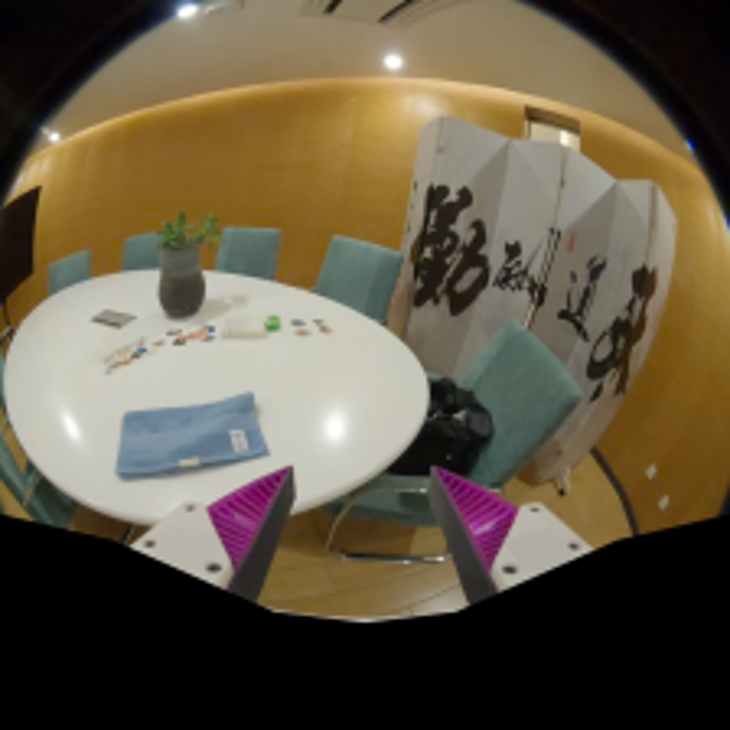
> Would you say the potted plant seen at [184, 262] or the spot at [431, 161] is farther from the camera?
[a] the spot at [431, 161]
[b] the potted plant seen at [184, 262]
[a]
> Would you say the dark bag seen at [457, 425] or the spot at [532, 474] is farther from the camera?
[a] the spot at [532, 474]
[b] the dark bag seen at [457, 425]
[a]
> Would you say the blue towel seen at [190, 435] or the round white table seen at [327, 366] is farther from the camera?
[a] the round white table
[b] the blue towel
[a]
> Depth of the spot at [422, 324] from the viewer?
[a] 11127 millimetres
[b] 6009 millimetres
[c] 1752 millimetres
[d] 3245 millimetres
[c]
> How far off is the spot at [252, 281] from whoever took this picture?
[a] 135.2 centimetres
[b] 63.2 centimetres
[a]
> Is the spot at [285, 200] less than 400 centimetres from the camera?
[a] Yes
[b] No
[a]
